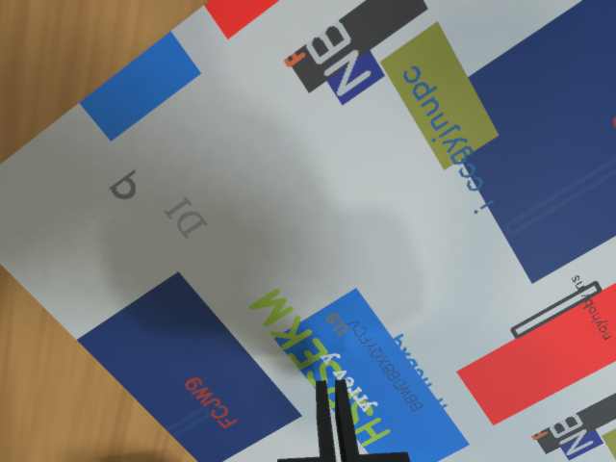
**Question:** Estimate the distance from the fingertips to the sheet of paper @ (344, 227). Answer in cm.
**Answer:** 5.4

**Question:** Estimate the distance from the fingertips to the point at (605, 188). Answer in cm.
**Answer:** 10.5

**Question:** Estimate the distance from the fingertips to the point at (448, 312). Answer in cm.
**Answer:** 4.7

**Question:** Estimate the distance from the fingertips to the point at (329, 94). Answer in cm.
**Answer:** 9.2

